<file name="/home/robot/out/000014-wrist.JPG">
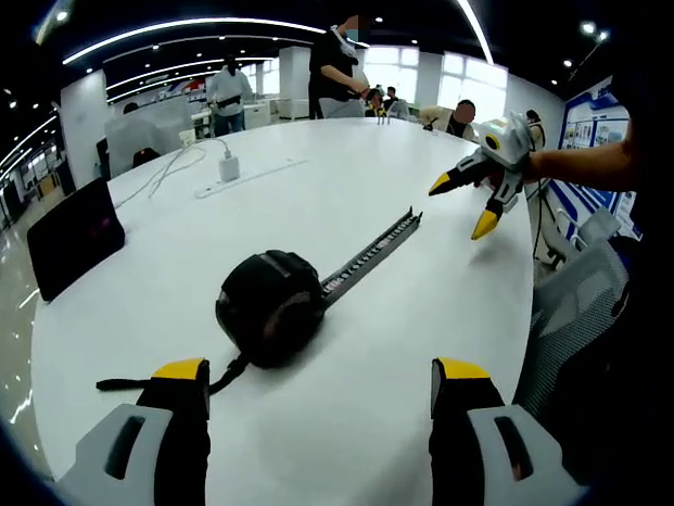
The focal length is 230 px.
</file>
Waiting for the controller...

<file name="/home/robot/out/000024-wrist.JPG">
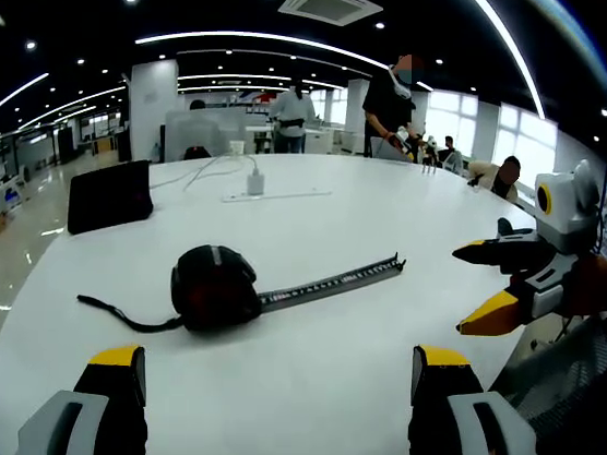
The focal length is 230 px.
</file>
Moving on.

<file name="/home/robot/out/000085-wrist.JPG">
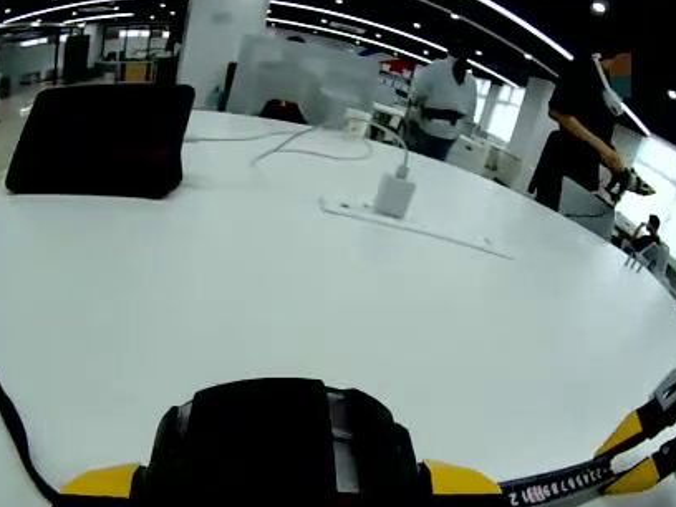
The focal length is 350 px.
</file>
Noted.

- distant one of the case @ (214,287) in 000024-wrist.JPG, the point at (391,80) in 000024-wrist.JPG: the point at (391,80) in 000024-wrist.JPG
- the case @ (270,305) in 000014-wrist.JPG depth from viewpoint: 141 millimetres
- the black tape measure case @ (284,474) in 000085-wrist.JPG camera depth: 67 millimetres
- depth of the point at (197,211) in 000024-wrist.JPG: 484 millimetres
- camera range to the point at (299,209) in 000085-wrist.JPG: 411 millimetres
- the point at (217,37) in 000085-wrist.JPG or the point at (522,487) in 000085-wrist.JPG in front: the point at (522,487) in 000085-wrist.JPG
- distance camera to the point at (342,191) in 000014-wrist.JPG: 445 millimetres
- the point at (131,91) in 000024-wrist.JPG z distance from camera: 3249 millimetres
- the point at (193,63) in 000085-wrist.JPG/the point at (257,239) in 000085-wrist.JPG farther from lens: the point at (193,63) in 000085-wrist.JPG
